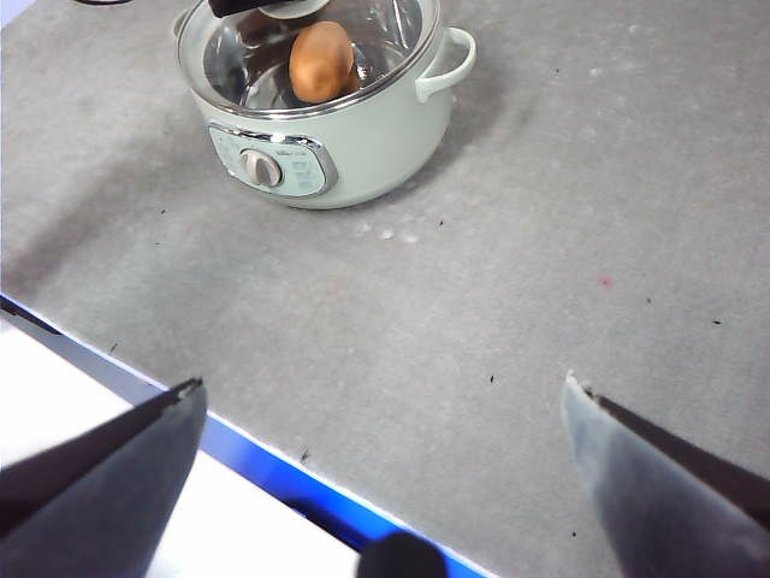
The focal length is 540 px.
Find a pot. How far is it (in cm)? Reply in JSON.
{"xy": [331, 137], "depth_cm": 44.9}
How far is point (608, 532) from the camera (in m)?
0.114
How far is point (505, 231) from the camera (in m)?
0.508
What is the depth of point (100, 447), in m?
0.091
